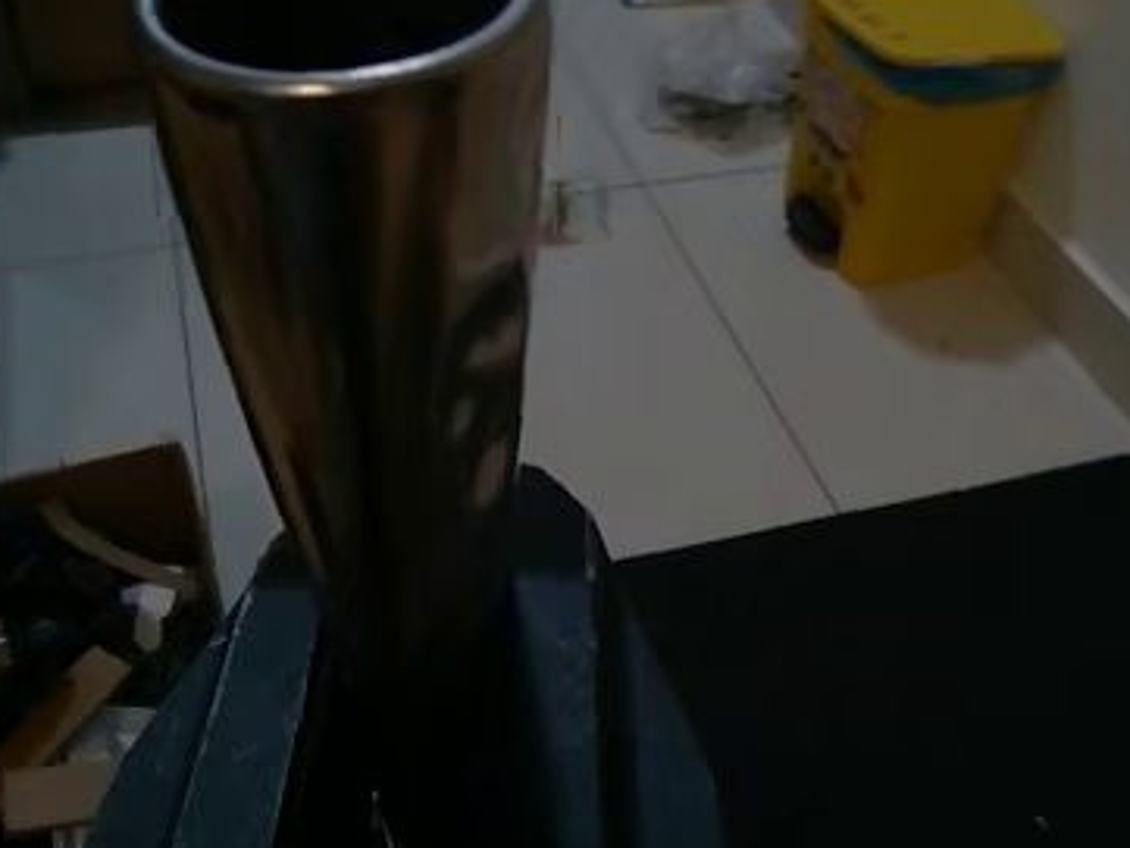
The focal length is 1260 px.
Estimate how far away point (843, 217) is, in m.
1.35
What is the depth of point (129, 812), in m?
0.07
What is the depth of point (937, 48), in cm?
119.6
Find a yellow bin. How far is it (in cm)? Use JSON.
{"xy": [928, 67], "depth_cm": 118.1}
